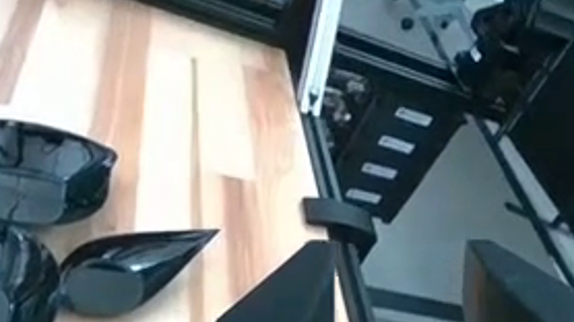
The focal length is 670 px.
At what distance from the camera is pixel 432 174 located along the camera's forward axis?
2.490 metres

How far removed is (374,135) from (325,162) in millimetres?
218

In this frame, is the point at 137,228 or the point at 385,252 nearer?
the point at 137,228

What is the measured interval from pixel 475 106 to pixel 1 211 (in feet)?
1.851

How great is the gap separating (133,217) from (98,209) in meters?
0.036

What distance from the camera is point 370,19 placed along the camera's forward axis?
3284mm

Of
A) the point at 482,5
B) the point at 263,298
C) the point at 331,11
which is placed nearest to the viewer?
the point at 263,298

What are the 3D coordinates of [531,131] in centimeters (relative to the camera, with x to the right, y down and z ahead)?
(105.4, -12.9, 279.5)

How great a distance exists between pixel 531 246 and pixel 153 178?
2160mm

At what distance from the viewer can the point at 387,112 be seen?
0.762 m

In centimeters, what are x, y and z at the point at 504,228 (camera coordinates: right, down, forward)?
(80.2, 24.6, 239.9)

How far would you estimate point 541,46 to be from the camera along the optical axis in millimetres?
735

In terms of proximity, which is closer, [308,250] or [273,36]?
[308,250]

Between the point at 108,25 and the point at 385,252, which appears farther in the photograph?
the point at 385,252

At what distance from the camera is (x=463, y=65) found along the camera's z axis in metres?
0.789

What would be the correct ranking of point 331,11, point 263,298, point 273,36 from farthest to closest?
point 273,36, point 331,11, point 263,298

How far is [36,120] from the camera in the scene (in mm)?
464

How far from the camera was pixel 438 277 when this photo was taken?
78.44 inches

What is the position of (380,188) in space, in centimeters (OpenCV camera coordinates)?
(11.8, 3.5, 82.7)

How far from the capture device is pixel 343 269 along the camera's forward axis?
47.4 cm

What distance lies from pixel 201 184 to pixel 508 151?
2600 millimetres

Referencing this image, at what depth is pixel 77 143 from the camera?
16.47 inches
